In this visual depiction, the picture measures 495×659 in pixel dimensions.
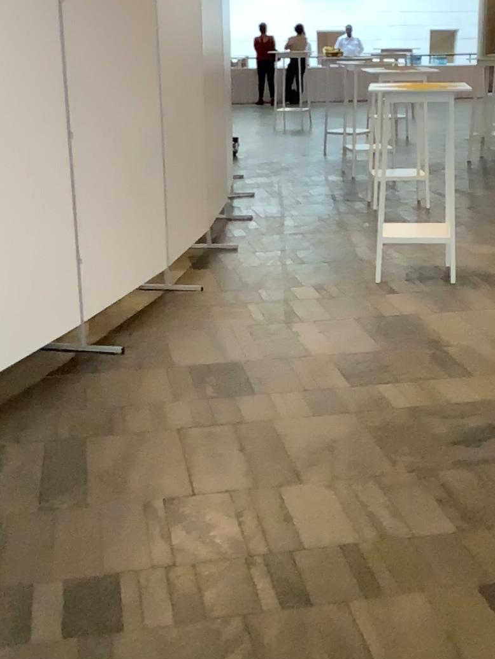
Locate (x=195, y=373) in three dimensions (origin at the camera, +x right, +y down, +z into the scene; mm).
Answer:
(-233, 199, 4681)

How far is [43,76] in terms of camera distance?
451 centimetres

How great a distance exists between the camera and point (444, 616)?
2.69m

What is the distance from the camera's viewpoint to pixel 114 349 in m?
5.06

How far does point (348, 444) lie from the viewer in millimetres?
3827

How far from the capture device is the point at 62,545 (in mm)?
3164

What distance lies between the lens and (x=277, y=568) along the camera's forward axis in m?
2.97

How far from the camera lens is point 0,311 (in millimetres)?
4311

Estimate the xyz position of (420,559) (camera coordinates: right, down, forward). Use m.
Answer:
(0.51, 0.68, 2.99)

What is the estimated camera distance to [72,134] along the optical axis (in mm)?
4807

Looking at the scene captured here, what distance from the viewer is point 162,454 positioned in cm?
380
